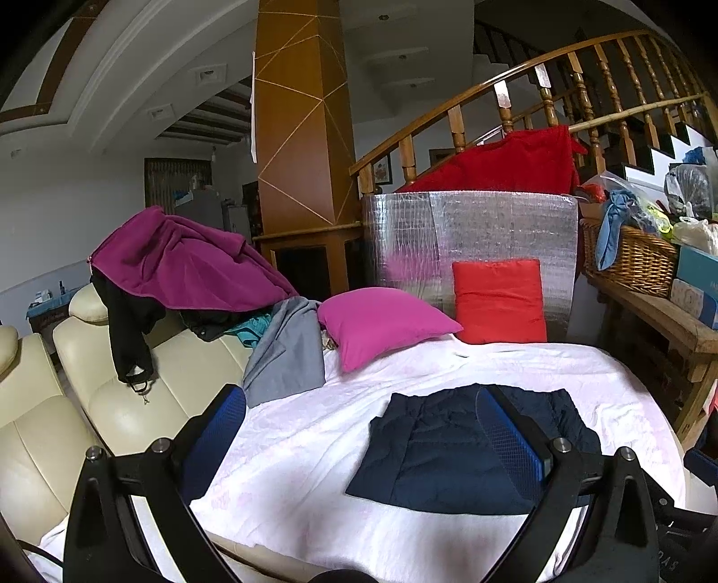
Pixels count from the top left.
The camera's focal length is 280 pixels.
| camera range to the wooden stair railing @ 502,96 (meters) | 0.869 |
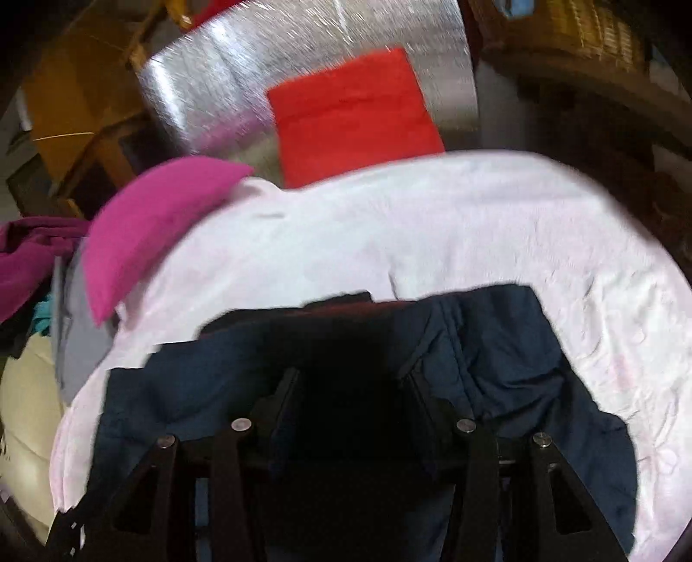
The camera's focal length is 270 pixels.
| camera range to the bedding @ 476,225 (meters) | 0.266 |
